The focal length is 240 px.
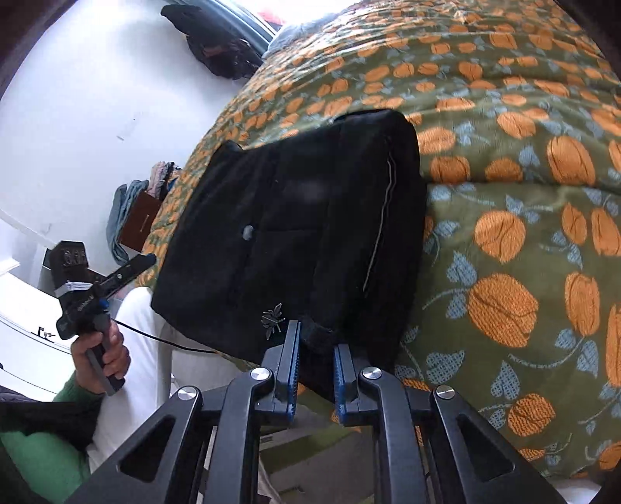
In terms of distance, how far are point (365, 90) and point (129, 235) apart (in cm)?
170.1

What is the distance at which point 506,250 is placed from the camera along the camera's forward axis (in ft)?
0.36

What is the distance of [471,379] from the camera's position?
0.331 feet

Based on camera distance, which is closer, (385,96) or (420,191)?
(420,191)

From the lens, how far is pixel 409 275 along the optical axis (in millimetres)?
138

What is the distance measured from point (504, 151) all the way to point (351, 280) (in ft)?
0.50

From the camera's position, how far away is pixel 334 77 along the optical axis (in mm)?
321

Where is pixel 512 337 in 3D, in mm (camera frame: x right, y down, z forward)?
(109, 39, 93)

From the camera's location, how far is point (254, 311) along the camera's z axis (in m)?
0.17

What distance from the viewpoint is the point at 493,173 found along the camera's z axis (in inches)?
4.98

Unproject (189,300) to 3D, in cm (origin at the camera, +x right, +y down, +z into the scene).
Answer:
(-12.7, 3.4, 21.8)

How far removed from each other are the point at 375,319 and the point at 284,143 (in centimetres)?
16.8

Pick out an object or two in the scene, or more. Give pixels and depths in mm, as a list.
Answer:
- bedspread (504, 232): 113 mm
- pants (294, 225): 165 mm

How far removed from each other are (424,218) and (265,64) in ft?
4.21

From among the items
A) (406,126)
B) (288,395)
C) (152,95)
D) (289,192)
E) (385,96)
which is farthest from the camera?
(152,95)

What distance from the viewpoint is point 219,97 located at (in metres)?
1.96

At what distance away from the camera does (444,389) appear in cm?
6.7

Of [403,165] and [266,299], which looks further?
[266,299]
